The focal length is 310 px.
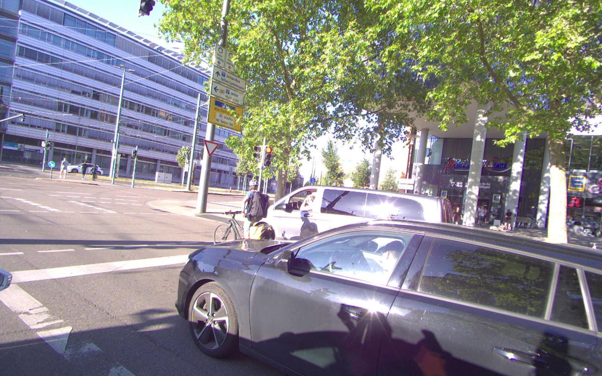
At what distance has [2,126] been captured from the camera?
47.1 metres

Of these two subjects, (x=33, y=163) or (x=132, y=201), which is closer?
(x=132, y=201)

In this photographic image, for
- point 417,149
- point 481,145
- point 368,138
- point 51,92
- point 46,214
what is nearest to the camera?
point 46,214

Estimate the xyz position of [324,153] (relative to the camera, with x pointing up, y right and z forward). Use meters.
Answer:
(5.14, 2.79, 38.45)

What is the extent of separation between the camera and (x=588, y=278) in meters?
1.67

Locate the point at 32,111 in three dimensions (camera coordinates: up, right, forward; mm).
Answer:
(12497, -41391, 47404)

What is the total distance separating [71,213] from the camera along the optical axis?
9.95 m

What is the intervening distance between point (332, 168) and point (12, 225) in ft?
107

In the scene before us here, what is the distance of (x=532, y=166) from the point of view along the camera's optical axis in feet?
109

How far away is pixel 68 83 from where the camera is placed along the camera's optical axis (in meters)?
50.4

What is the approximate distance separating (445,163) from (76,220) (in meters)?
38.1

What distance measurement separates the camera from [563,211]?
11.2 meters

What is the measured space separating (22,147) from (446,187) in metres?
62.1

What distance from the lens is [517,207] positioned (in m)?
27.2

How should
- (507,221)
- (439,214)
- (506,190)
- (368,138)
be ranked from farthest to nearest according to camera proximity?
(506,190) → (507,221) → (368,138) → (439,214)

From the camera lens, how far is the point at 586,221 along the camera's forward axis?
3058 centimetres

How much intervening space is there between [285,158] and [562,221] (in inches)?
452

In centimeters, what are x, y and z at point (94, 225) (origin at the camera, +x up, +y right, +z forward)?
(-78, -572, 853)

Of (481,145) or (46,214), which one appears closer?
(46,214)

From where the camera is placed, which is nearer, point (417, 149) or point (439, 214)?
point (439, 214)

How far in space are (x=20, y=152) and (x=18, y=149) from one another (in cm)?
51

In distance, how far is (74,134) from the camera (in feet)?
170

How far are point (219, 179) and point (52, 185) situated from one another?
201 feet
